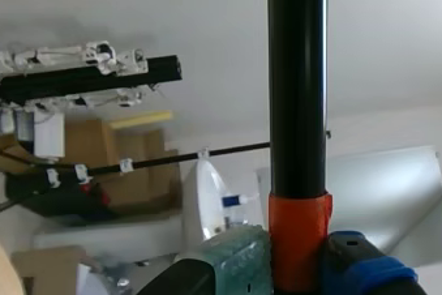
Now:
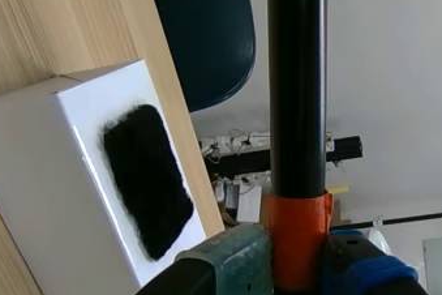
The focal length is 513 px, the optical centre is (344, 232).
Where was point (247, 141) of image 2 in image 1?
[34, 59]
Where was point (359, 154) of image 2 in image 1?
[177, 76]
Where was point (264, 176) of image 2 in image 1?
[64, 101]
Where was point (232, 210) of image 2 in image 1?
[27, 143]
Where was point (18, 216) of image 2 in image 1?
out of view
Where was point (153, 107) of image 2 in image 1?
out of view
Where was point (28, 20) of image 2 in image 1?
out of view
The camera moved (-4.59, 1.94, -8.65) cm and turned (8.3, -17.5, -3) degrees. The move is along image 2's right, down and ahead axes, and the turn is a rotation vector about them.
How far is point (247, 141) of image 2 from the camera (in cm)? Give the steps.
In image 1: (34, 59)
Lens distortion: too large to triangulate
Depth by eye ~ 192.8 cm
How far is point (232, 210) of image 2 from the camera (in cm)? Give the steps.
In image 1: (27, 143)
Lens distortion: too large to triangulate
Depth by eye ~ 223.1 cm
